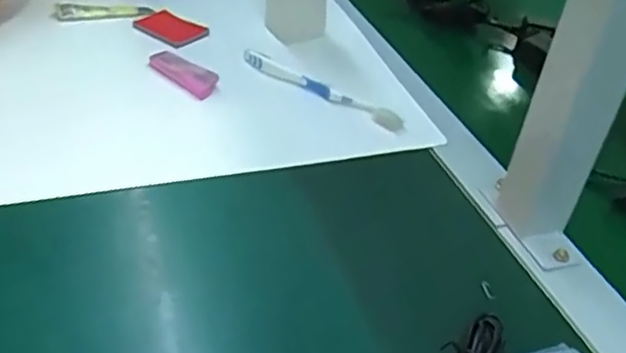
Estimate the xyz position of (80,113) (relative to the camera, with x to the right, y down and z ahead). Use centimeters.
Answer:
(-27.5, -7.4, 77.0)

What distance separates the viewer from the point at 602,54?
0.416 metres

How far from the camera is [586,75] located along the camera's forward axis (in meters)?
0.428

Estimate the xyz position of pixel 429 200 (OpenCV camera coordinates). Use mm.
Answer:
(121, 25, 670)

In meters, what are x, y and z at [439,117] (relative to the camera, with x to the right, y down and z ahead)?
(0.142, -0.067, 0.724)

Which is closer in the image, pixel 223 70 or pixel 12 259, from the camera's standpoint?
pixel 12 259

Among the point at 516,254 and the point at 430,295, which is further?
the point at 430,295

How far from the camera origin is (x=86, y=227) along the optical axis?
0.515 metres

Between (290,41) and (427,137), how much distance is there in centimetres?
21.6

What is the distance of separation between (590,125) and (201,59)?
1.393ft

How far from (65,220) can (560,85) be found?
1.240 feet

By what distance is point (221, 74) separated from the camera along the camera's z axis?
742mm

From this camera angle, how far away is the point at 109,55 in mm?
739

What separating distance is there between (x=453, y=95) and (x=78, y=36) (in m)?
0.483

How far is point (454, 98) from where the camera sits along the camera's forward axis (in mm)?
887

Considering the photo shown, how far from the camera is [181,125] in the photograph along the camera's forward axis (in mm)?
801

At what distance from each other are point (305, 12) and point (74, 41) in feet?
0.848

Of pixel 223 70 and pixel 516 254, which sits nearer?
pixel 516 254

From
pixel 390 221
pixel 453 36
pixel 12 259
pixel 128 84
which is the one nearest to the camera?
pixel 12 259

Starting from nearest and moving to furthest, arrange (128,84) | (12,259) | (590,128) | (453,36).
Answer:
1. (590,128)
2. (12,259)
3. (128,84)
4. (453,36)

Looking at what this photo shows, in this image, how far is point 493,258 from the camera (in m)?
0.725

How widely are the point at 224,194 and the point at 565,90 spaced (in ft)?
0.906

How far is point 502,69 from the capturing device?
0.849 m
